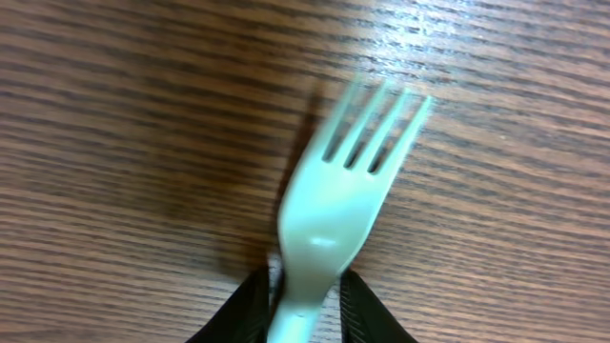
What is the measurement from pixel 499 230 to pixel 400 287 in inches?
1.33

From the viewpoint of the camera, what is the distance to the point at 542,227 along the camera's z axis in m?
0.09

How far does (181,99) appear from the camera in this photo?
2.95 inches

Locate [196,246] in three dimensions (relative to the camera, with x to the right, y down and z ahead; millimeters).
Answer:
(-32, 22, 90)

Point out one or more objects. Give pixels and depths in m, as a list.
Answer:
- pale fork [339,191]: 0.082 m

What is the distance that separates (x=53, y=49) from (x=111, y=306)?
7.6cm

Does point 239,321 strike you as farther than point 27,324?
No

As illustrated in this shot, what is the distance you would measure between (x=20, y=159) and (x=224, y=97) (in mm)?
56

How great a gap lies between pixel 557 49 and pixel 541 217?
0.05 metres

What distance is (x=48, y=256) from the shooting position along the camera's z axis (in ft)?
0.30

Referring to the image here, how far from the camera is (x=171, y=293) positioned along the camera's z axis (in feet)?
0.32

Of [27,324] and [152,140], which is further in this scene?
[27,324]

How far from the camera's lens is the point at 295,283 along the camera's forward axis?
3.60 inches

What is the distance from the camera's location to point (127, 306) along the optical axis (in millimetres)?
97

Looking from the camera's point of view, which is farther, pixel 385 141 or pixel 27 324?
pixel 27 324

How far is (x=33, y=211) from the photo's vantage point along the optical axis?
0.278 feet

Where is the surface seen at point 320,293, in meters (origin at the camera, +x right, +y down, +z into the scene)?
(0.004, 0.037, 0.093)

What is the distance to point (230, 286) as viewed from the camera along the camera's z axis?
0.10 meters
